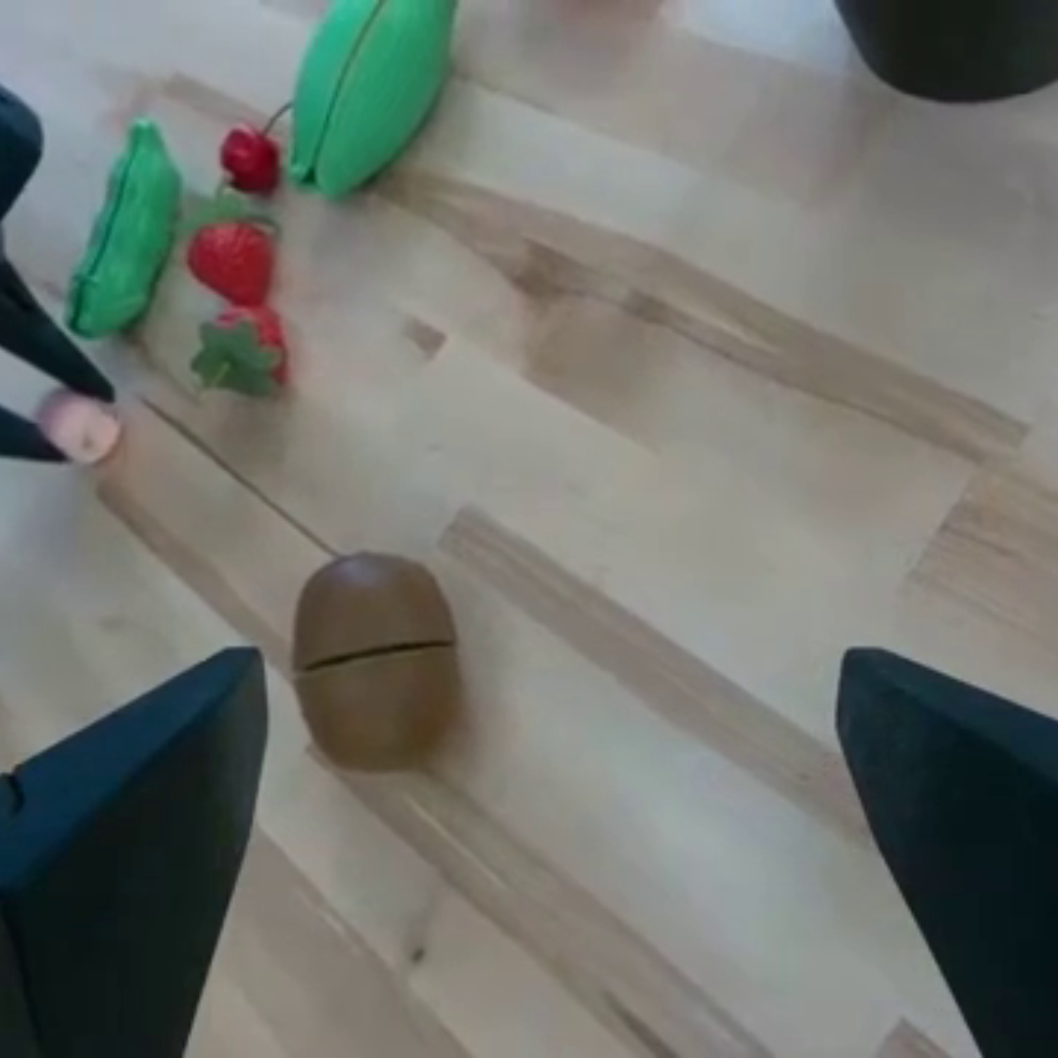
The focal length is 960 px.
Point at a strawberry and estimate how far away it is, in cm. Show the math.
Pixel: (242, 362)
Endpoints: (201, 351), (286, 351)
Apparent size = 286 - 201 = 85 px
Actual size ≈ 3.0 cm
Depth = focal length · actual size / apparent size = 960 · 3.0 / 85 = 33.9 cm
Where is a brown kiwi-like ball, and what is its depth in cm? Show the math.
Pixel: (371, 636)
Endpoints: (377, 553), (377, 771)
Apparent size = 771 - 553 = 218 px
Actual size ≈ 6.3 cm
Depth = focal length · actual size / apparent size = 960 · 6.3 / 218 = 27.7 cm
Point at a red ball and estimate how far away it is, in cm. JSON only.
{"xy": [248, 151], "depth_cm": 38.2}
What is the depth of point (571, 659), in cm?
28.8
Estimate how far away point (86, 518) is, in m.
0.40
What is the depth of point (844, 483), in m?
0.27
